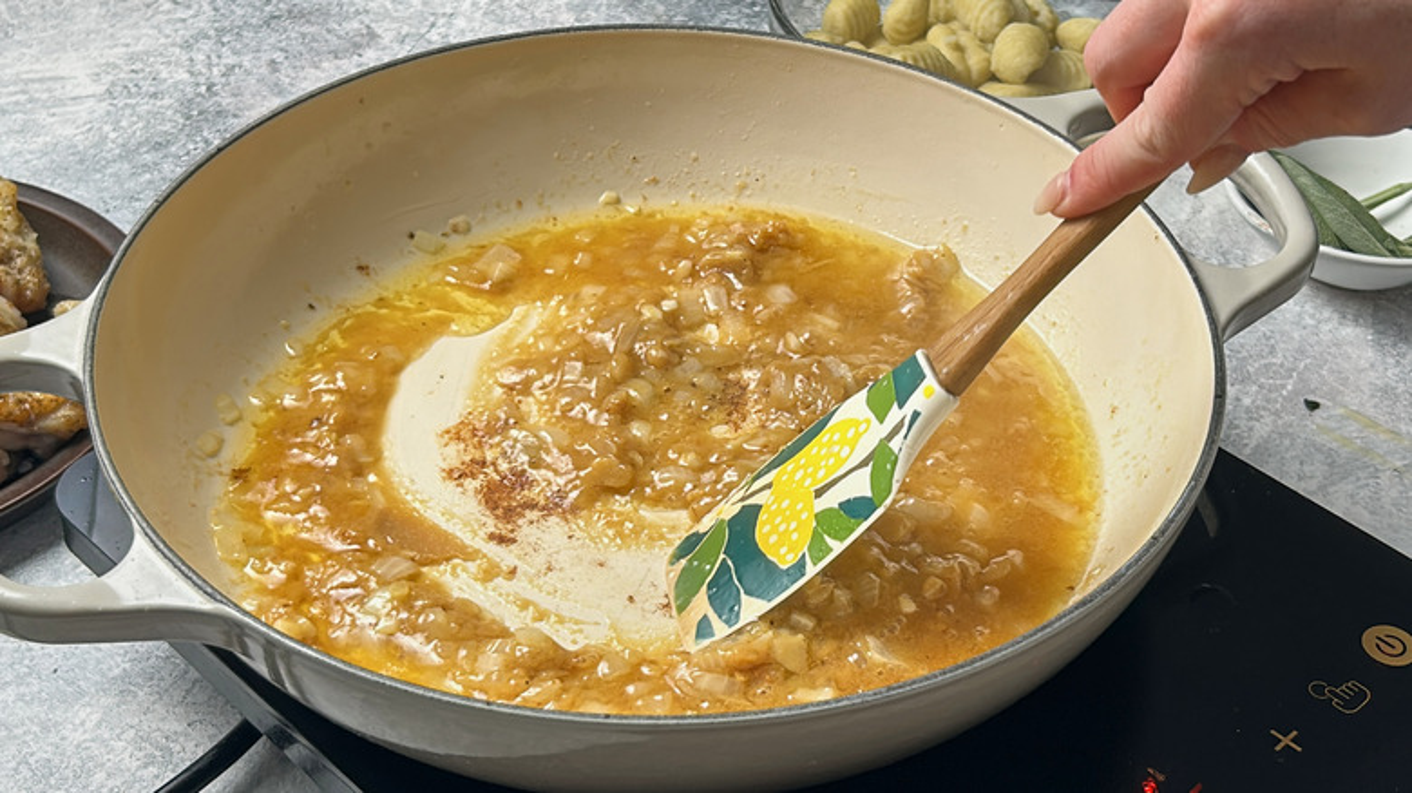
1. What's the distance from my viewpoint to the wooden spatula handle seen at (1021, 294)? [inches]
20.6 inches
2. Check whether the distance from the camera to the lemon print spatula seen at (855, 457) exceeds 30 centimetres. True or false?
true
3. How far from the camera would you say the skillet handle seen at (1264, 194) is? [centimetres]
56.8 centimetres
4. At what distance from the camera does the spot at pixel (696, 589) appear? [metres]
0.543 metres
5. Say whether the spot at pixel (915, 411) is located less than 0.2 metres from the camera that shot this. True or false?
false
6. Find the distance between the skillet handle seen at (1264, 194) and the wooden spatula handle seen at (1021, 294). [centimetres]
9.7 centimetres
